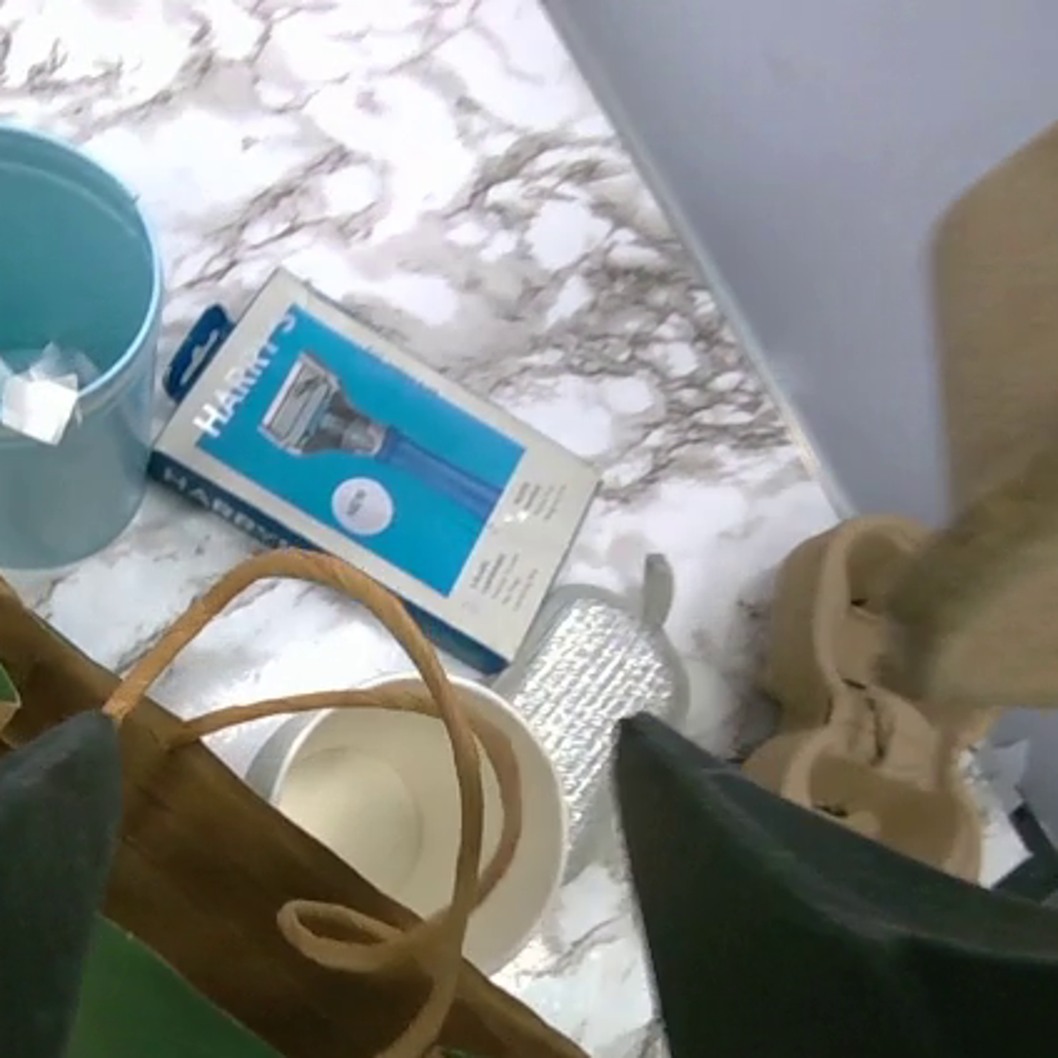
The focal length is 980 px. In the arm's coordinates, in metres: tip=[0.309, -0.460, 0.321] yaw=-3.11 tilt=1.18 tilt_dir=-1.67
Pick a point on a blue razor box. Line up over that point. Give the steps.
Blue razor box: pixel (380, 472)
Going straight down, the gripper lands at: (270, 794)
Offset right in the picture ≈ 0.073 m
Offset up in the picture ≈ 0.169 m
Picture right, in the arm's axes = (cos(yaw), sin(yaw)) = (cos(-3.11), sin(-3.11)) = (-1.000, -0.032)
Picture up, in the arm's axes = (-sin(yaw), cos(yaw)) = (0.032, -1.000)
Move = offset right · picture right + offset up · picture up = 0.073 · (-1.000, -0.032) + 0.169 · (0.032, -1.000) = (-0.068, -0.171) m
Target = tip + move = (0.309, -0.460) + (-0.068, -0.171) = (0.241, -0.631) m
Distance to move = √((-0.068)² + (-0.171)²) = 0.184 m
Lined up already (within 0.02 m)? 0.184 ≥ 0.02, so no
